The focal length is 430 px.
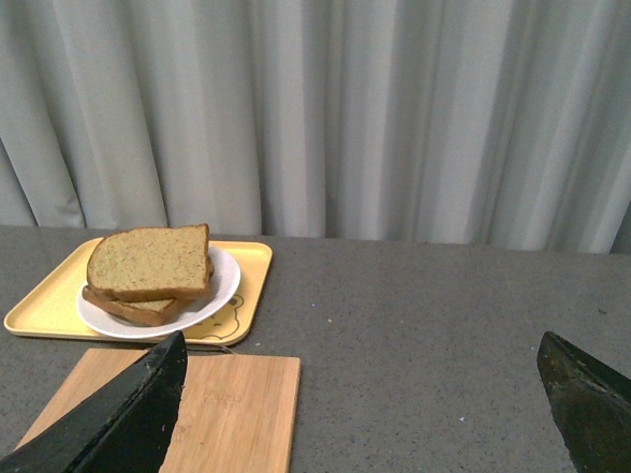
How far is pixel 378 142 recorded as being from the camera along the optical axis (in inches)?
25.79

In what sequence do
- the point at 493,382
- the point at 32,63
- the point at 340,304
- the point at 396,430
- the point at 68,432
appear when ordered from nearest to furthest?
1. the point at 68,432
2. the point at 396,430
3. the point at 493,382
4. the point at 340,304
5. the point at 32,63

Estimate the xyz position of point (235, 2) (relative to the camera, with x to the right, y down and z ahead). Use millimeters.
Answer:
(-106, -310, 571)

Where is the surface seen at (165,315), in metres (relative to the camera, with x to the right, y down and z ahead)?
(-0.177, 0.094, 0.502)

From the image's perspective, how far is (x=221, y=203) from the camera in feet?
2.33

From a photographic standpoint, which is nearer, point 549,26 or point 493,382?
point 493,382

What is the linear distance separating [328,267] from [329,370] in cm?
21.4

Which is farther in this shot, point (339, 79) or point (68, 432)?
point (339, 79)

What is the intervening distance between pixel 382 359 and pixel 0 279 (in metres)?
0.57

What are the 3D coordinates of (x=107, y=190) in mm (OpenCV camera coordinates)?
(-341, -76, 703)

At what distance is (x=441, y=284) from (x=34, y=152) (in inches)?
26.23

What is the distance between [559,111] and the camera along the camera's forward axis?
1.987 feet

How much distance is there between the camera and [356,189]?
27.83 inches

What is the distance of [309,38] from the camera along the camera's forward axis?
584 millimetres

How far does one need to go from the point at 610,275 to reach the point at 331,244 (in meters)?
0.43

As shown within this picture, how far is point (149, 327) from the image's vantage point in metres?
0.51

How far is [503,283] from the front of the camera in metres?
0.61

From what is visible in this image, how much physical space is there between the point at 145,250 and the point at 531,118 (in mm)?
582

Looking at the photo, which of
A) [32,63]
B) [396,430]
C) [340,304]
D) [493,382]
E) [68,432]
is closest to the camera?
[68,432]

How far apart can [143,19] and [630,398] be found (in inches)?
27.05

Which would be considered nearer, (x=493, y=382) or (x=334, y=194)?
(x=493, y=382)

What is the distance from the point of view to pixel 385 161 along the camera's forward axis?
0.67 meters

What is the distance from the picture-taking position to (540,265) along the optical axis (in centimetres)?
65.8
